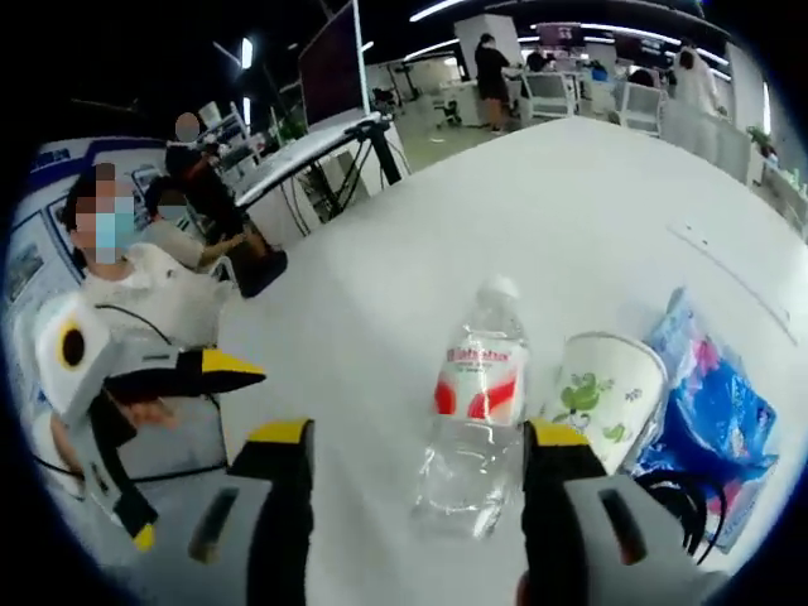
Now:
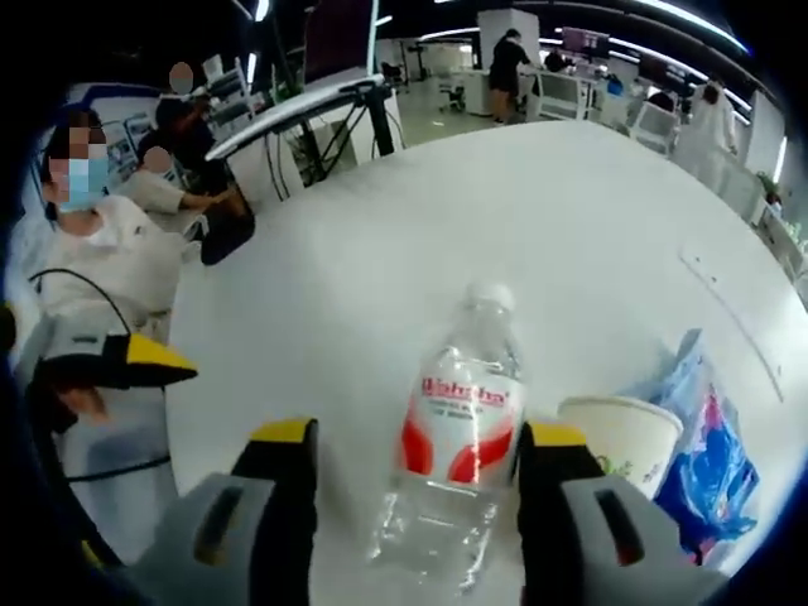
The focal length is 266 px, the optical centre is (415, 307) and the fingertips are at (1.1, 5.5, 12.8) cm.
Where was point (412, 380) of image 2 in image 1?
[439, 363]
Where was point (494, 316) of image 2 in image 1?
[498, 302]
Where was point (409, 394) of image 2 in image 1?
[438, 373]
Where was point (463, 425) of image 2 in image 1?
[477, 376]
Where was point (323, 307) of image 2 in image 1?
[360, 317]
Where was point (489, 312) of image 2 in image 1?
[496, 300]
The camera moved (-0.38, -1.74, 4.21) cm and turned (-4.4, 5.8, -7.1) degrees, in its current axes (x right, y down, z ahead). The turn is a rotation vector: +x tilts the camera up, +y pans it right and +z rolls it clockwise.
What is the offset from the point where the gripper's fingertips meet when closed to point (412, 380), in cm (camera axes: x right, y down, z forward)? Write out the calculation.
Match in image 1: (439, 363)
Lens distortion: small
Corrected for the turn = (439, 363) rotated by (4.4, -5.8, 7.1) degrees = (406, 343)
Parallax in y = 343 - 380 = -37 px
Pixels from centre = 343 - 307 = 36 px
Depth = (focal length * move down - pixels from centre * move ahead) / parallax = (266 * (-1.74) - 36 * 4.21) / (-37) = (-462.84 - 151.56) / (-37) = -614.4 / (-37) = 16.6 cm
Right of the camera = (x - centre x) * depth / focal length = (412 - 415) * 16.6 / 266 = -0.2 cm
Down from the camera = (y - centre y) * depth / focal length = (380 - 307) * 16.6 / 266 = 4.6 cm
From the fingertips = (right, down, depth) - fingertips = (-0.2, 4.6, 16.6) - (1.1, 5.5, 12.8) = (-1.3, -0.9, 3.8) cm
Would closing now pinch that exact spot? no
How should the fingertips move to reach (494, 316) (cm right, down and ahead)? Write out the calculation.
Match in image 1: (498, 302)
Lens distortion: small
Corrected for the turn = (498, 302) rotated by (4.4, -5.8, 7.1) degrees = (471, 290)
Parallax in y = 290 - 316 = -26 px
Pixels from centre = 290 - 307 = -17 px
Depth = (focal length * move down - pixels from centre * move ahead) / parallax = (266 * (-1.74) - (-17) * 4.21) / (-26) = (-462.84 - (-71.57)) / (-26) = -391.27 / (-26) = 15.0 cm
Right of the camera = (x - centre x) * depth / focal length = (494 - 415) * 15.0 / 266 = 4.5 cm
Down from the camera = (y - centre y) * depth / focal length = (316 - 307) * 15.0 / 266 = 0.5 cm
From the fingertips = (right, down, depth) - fingertips = (4.5, 0.5, 15.0) - (1.1, 5.5, 12.8) = (3.4, -5.0, 2.2) cm
Would closing now pinch that exact spot? no
